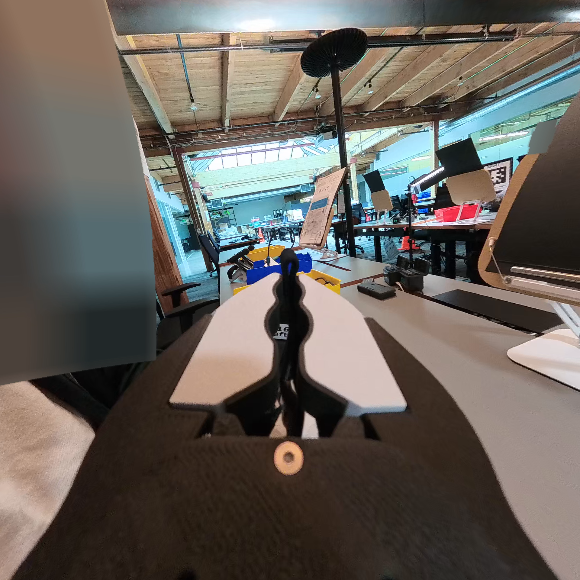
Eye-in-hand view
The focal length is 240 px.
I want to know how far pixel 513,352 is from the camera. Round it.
41 cm.

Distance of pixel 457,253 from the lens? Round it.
315 cm.

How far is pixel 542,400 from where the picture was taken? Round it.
32 cm.

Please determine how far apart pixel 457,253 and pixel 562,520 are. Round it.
359 cm.

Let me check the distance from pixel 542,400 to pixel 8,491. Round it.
56 cm.

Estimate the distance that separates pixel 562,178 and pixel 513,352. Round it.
27 cm.

